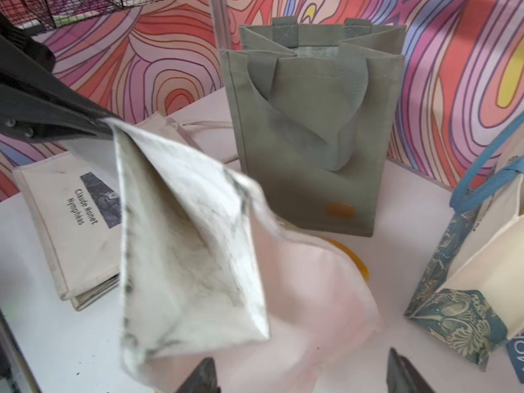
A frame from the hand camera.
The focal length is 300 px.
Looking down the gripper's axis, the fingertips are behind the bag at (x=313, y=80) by 14.7 inches.
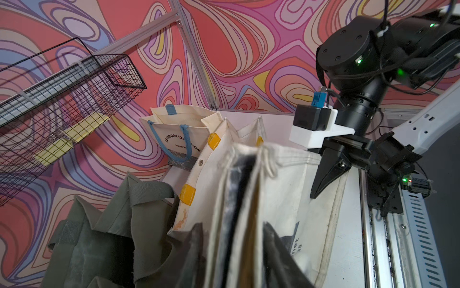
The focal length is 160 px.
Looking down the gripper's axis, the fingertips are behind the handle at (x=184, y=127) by 15.5 inches.
